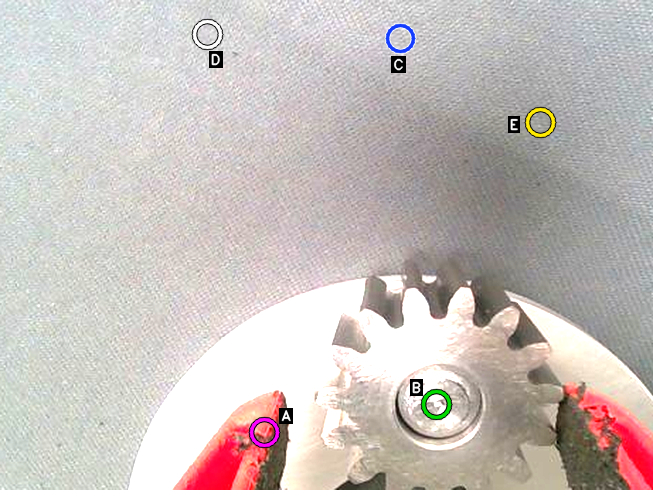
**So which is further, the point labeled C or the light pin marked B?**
the point labeled C

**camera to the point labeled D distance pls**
about 11.8 cm

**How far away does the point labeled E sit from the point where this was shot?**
about 11.4 cm

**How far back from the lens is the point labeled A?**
about 8.2 cm

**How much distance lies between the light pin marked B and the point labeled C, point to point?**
about 7.5 cm

